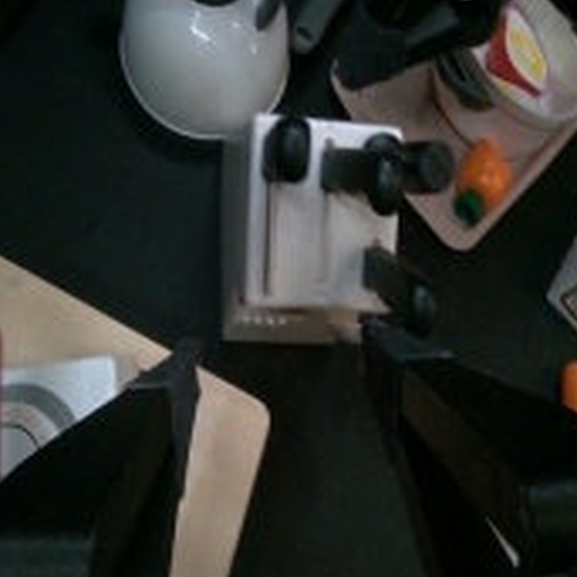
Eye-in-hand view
The wooden cutting board at (42, 315) appears at a camera distance of 21.4 centimetres.
The distance from the camera to the point at (8, 281) is 21.5 centimetres.
The z-distance from the camera to the point at (18, 204) is 32.2 centimetres.
Between the point at (79, 561) and the point at (558, 82), the one that lies farther from the camera is the point at (558, 82).
The z-distance from the camera to the point at (62, 52) is 36.1 centimetres.
